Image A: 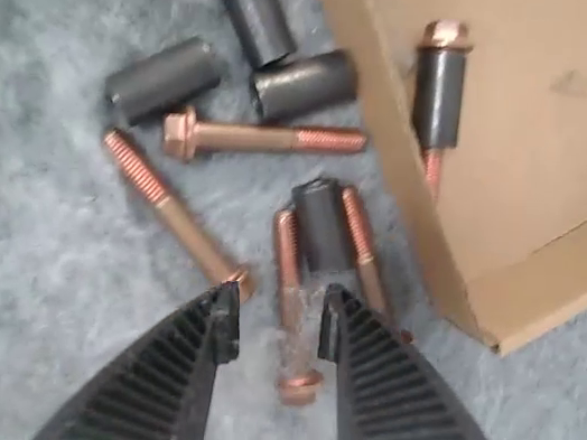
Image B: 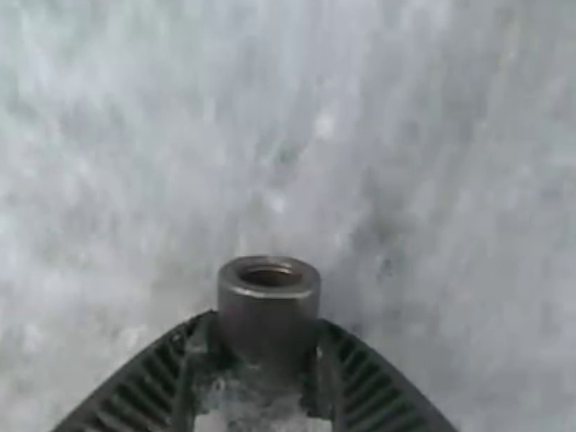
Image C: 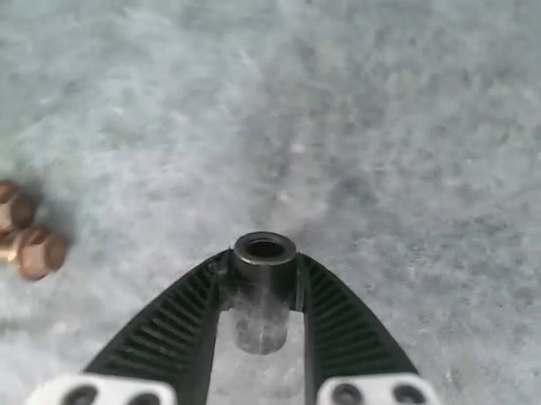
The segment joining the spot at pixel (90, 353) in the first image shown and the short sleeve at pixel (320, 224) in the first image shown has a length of 0.097 m.
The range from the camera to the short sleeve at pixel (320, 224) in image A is 0.196 m.
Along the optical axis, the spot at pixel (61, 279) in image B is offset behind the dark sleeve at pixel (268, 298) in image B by 0.021 m.
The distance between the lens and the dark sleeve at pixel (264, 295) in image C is 0.114 m.
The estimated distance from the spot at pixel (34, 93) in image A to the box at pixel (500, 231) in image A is 0.201 m.
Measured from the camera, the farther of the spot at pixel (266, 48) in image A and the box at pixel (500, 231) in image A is the box at pixel (500, 231) in image A.
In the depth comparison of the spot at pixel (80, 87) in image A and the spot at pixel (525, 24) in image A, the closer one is the spot at pixel (80, 87) in image A.
